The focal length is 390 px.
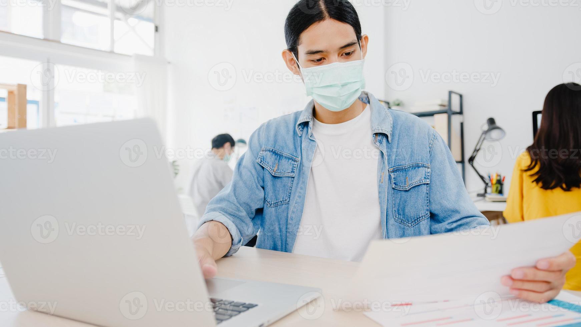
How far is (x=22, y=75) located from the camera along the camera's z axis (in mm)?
4441

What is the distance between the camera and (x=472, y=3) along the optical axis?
343cm

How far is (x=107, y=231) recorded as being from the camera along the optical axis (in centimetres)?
52

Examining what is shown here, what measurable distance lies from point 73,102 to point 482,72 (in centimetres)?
467

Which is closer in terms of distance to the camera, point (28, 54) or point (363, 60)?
point (363, 60)

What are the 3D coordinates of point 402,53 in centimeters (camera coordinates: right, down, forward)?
(110, -108, 380)

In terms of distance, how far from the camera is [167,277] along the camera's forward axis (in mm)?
495

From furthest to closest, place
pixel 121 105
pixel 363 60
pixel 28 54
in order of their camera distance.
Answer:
pixel 121 105
pixel 28 54
pixel 363 60

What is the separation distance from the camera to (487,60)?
3.38 metres

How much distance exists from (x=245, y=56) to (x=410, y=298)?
4.63 metres

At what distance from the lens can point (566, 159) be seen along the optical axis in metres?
1.61

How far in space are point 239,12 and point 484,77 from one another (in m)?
3.05

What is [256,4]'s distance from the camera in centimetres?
475

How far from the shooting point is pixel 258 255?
3.47 feet

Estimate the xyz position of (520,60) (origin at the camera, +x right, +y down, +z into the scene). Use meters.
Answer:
(1.92, -0.86, 3.23)

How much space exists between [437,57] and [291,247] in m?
3.00

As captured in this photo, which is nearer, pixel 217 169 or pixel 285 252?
pixel 285 252

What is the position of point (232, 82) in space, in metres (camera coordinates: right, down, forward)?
(-0.76, -1.05, 5.06)

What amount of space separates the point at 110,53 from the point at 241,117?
199 centimetres

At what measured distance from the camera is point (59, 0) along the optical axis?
15.4 feet

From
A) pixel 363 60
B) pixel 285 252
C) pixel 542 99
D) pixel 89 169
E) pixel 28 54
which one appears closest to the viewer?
pixel 89 169

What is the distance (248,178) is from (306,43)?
48 centimetres

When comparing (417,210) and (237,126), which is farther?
(237,126)
